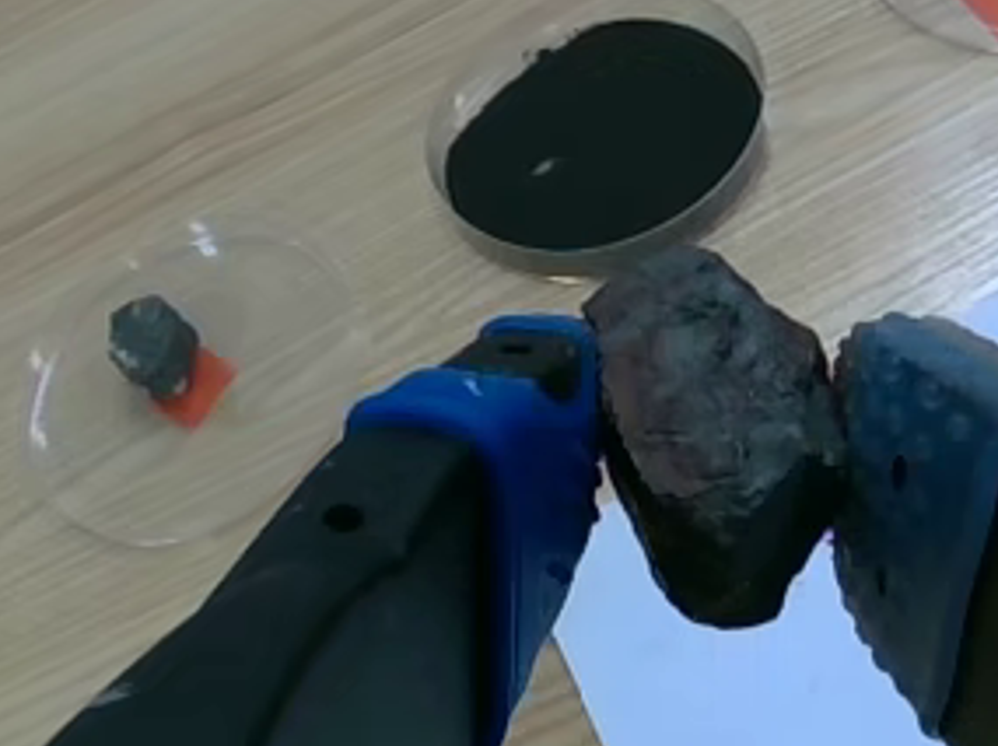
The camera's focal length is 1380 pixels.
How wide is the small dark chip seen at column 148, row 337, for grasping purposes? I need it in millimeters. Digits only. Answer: 25
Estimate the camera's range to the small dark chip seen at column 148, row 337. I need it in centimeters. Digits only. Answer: 33.7
